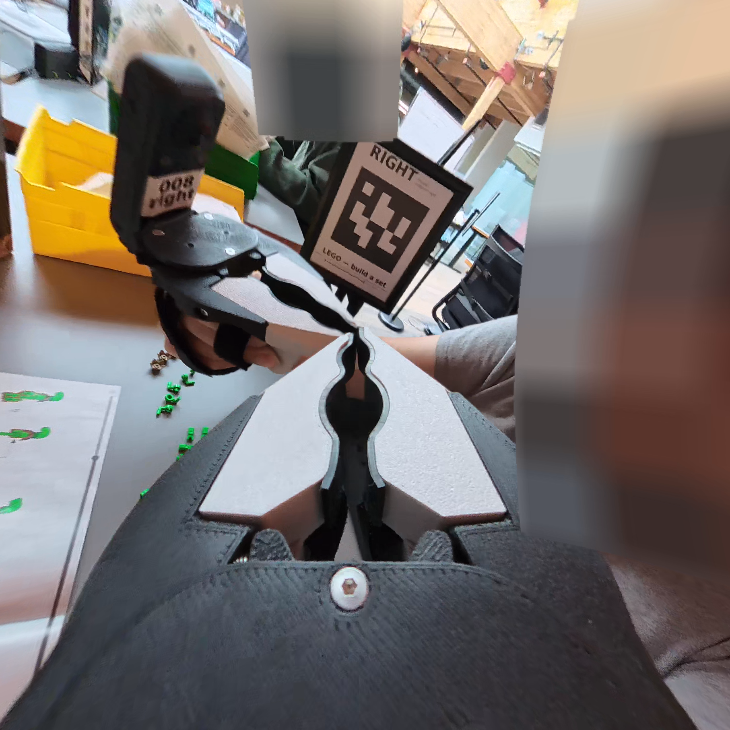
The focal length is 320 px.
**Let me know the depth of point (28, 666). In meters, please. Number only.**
0.179

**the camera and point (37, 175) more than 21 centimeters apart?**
yep

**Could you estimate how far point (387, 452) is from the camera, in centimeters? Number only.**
7.8

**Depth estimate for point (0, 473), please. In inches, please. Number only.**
9.2

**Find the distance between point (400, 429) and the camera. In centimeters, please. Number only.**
8.4

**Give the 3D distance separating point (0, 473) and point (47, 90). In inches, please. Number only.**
33.9

